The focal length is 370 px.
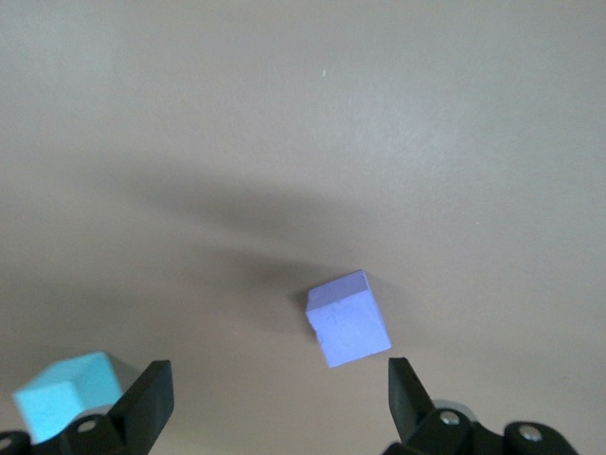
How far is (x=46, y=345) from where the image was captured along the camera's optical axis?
0.402 m

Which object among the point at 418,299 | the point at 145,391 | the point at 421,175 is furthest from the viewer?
the point at 418,299

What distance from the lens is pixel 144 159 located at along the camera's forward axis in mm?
358

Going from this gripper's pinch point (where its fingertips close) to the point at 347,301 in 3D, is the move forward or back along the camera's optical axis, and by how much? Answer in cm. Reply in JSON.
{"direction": "forward", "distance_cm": 15.7}

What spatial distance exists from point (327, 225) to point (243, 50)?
180 mm

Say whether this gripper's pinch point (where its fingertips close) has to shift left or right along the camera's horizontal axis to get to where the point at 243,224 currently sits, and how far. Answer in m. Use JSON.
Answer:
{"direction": "left", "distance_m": 0.050}

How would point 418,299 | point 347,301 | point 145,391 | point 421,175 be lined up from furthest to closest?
1. point 418,299
2. point 421,175
3. point 347,301
4. point 145,391

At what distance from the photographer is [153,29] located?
1.100 ft

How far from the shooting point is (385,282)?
0.371 meters

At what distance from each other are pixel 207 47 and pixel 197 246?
190 mm

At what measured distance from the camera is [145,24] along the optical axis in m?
0.335

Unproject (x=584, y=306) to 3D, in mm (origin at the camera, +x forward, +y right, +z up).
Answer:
(366, 282, -78)

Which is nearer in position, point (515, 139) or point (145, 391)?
point (145, 391)

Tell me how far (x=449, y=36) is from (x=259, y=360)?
367 millimetres

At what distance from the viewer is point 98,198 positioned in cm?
36.7

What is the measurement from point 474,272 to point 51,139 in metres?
0.440

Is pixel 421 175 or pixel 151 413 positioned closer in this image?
pixel 151 413

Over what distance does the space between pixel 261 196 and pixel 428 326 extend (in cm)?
21.6

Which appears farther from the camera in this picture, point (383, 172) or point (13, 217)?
point (13, 217)

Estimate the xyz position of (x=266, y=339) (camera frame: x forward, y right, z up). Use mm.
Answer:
(388, -41, -117)

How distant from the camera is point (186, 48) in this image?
33.7cm

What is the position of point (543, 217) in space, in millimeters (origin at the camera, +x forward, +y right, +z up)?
(352, 230, 11)

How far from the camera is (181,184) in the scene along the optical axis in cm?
36.1

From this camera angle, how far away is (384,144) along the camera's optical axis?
1.133 ft

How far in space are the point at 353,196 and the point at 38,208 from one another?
1.054ft

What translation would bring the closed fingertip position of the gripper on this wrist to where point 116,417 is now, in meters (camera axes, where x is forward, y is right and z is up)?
(-0.052, -0.047, 0.002)

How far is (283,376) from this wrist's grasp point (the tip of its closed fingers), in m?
0.253
